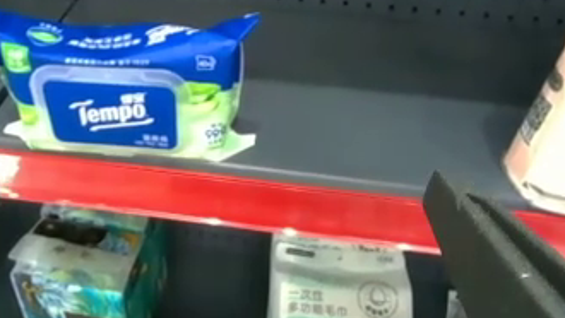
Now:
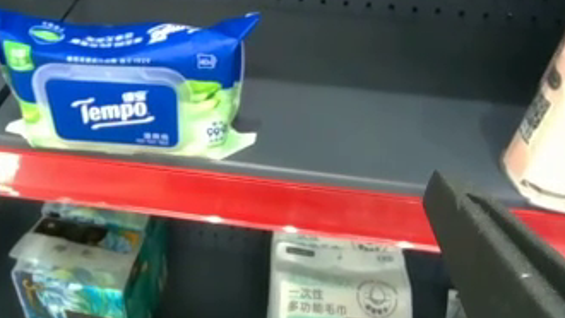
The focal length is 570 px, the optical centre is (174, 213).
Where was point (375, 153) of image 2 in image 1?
[376, 154]
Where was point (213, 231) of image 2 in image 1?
[212, 232]
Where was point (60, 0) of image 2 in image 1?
[59, 1]
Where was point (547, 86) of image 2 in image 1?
[548, 87]
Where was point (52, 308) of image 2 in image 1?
[51, 310]
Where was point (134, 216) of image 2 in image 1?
[133, 217]
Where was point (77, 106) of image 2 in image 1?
[76, 108]
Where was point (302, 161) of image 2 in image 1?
[301, 163]
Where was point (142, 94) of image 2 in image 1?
[141, 96]
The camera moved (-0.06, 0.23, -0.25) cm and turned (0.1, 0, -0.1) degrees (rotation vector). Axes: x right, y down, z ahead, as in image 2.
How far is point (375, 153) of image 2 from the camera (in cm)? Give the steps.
Match in image 1: (376, 154)
Lens distortion: small
Without the rotation = (376, 154) rotated by (-0.1, 0, 0.1) degrees = (376, 155)
Parallax in y = 155 - 153 = 2 px, too small to triangulate
Depth ≈ 44.2 cm
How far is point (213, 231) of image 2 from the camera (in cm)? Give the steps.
Match in image 1: (212, 232)
Lens distortion: small
Without the rotation = (212, 232) rotated by (-0.1, 0, 0.1) degrees = (212, 233)
Parallax in y = 233 - 231 = 2 px, too small to triangulate
Depth ≈ 88.0 cm
